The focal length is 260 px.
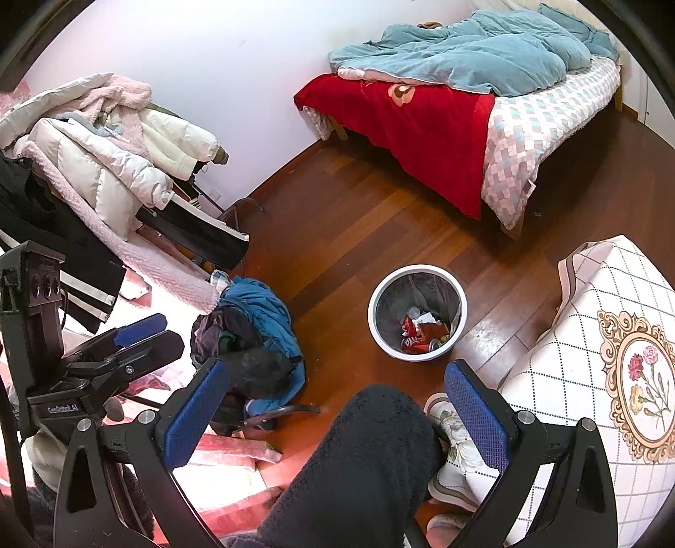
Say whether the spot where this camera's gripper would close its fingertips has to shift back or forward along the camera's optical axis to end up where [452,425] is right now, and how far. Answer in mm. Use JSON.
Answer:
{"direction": "forward", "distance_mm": 216}

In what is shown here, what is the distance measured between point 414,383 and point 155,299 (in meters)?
1.13

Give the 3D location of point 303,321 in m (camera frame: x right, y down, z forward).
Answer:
(-0.135, 0.148, 1.089)

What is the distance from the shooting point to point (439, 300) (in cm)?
72.5

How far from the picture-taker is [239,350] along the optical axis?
0.80 meters

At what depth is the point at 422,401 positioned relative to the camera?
2.415 feet

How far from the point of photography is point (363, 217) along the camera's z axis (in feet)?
4.00

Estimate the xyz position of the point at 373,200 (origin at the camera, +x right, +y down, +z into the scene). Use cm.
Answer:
(18.9, -42.6, 123.9)

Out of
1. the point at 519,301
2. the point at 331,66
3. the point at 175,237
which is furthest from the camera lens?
the point at 331,66

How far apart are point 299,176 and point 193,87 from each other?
0.97m

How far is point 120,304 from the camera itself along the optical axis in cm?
82.5

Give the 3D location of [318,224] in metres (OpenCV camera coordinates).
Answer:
(-0.090, -0.323, 1.332)

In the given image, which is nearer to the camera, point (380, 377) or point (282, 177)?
point (380, 377)

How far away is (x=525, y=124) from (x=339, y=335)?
94.7 centimetres

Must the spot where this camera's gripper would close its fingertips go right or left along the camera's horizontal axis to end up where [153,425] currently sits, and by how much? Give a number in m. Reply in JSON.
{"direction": "left", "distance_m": 0.062}

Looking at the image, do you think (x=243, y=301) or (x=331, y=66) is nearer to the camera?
(x=243, y=301)

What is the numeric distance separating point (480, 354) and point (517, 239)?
472 mm

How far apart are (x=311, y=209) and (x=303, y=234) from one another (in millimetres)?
174

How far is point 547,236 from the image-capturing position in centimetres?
75.0

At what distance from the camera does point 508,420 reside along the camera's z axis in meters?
0.07

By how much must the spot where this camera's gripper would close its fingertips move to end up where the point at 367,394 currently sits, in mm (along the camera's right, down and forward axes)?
(49, 131, 247)

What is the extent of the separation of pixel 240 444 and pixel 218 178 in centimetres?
159.9

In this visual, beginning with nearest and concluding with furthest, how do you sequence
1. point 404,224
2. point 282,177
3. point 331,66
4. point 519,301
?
1. point 519,301
2. point 404,224
3. point 331,66
4. point 282,177

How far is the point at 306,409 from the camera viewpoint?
0.82 meters

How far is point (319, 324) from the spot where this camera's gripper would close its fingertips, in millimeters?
925

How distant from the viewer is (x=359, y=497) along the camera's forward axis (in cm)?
26.3
